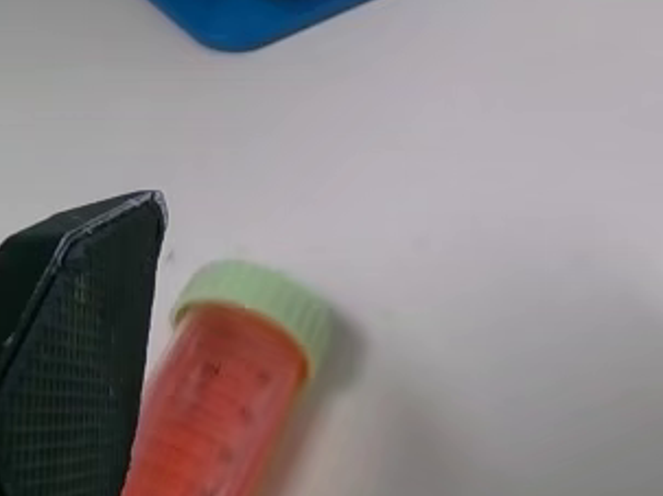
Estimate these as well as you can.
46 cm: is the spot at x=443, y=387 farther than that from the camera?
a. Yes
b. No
b
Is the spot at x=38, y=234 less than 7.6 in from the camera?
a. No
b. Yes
b
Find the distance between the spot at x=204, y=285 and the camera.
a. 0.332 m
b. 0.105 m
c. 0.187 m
c
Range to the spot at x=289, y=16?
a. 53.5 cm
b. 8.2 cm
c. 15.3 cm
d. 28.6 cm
d
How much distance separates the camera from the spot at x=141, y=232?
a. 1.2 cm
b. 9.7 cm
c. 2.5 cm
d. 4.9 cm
b
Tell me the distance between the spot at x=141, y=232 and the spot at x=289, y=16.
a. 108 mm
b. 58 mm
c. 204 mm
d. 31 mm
c
